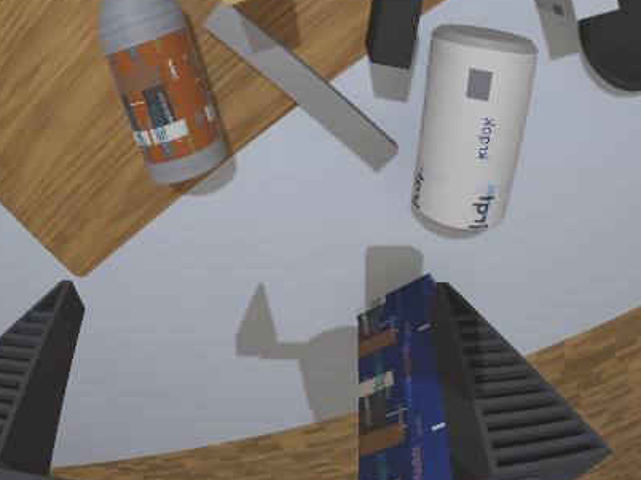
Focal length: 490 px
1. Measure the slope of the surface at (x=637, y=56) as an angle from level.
0°.
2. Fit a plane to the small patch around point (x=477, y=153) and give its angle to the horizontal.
8°.
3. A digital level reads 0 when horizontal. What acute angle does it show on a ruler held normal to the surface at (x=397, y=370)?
0°.
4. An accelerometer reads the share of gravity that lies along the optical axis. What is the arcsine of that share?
57°.
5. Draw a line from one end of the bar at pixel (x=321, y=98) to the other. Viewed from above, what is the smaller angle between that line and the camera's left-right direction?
42°.
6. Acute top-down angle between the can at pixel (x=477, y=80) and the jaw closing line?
89°.
